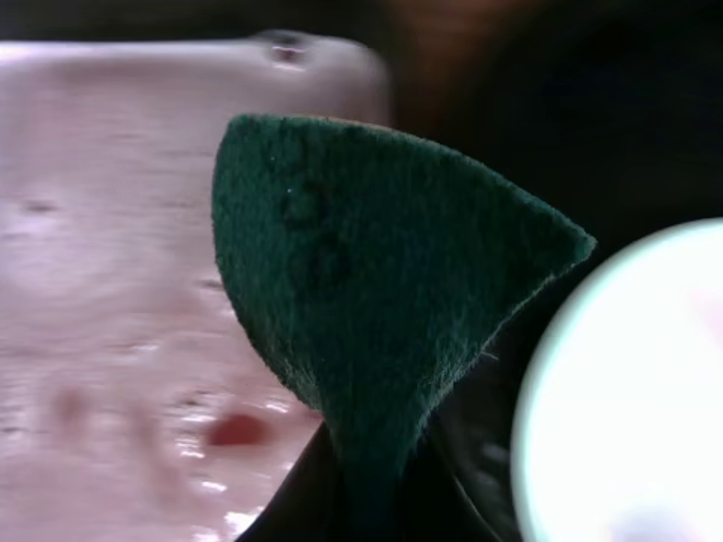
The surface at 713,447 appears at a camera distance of 7.5 in.
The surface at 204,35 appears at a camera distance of 7.8 in.
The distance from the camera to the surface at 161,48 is 7.8 in.
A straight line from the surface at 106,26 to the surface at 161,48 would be 0.9 in long.
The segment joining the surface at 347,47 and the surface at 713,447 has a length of 8.7 in.
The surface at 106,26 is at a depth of 7.7 in.
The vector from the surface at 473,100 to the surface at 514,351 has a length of 4.2 in.
